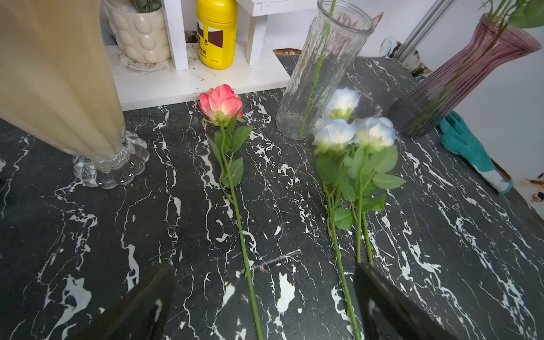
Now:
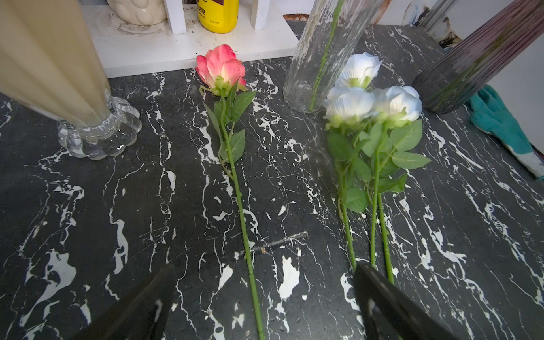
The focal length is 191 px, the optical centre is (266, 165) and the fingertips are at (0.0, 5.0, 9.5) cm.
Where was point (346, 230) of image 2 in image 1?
[335, 247]
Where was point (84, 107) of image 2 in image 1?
[102, 143]
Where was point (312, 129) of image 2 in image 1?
[302, 155]
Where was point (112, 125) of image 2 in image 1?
[123, 156]
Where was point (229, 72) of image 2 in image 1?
[228, 107]
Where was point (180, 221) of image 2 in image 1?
[186, 243]
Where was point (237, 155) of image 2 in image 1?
[236, 180]
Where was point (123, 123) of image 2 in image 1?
[132, 154]
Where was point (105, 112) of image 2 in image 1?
[119, 146]
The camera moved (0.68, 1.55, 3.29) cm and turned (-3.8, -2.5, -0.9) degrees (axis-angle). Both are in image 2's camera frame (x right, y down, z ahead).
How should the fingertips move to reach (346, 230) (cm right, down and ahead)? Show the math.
Same point in image 1: (335, 247)
Lens distortion: small
With the camera's turn undone = (335, 247) rotated by (3.8, 2.5, 0.9) degrees = (341, 235)
Shift in x = 341 − 346 = -5 px, too small to triangulate
Depth ≈ 25.5 cm
Right of the camera ≈ 10.7 cm
Down from the camera ≈ 8.1 cm
From the fingertips = (right, down, depth) − fingertips = (10.7, 8.1, 25.5) − (0.0, 5.0, 9.5) = (10.7, 3.1, 16.0) cm
Would the fingertips close on that exact spot? no
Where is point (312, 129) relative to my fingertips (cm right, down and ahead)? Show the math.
Same point in image 1: (302, 155)
Lens distortion: small, but non-square pixels can throw off triangulation
Depth ≈ 32.8 cm
Right of the camera ≈ 7.9 cm
Down from the camera ≈ -5.8 cm
From the fingertips = (right, down, depth) − fingertips = (7.9, -5.8, 32.8) − (0.0, 5.0, 9.5) = (7.9, -10.8, 23.3) cm
Would the fingertips close on that exact spot? no
